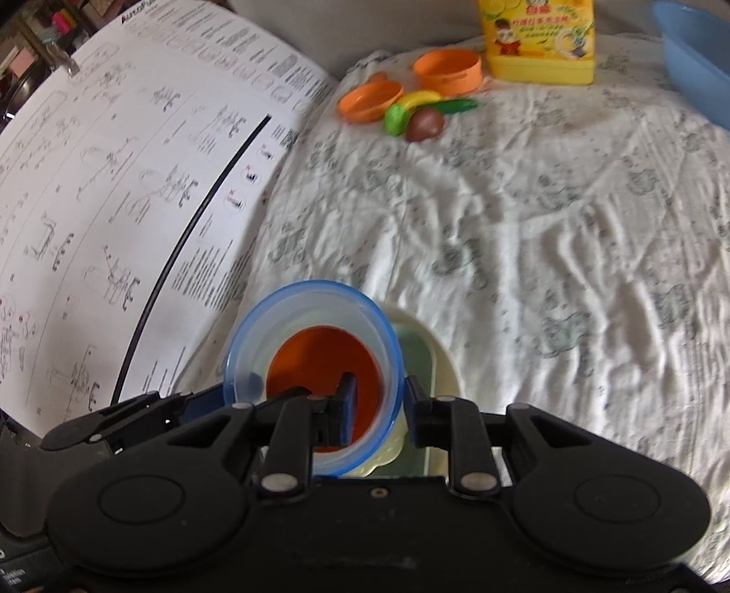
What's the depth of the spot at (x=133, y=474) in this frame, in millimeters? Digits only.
48
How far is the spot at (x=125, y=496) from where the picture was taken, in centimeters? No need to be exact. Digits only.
4
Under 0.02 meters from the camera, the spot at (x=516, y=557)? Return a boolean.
False
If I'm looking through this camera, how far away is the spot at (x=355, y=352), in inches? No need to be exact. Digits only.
6
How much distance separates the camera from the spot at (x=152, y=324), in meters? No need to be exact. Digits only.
0.35
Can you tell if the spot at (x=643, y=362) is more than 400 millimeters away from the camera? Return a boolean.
False
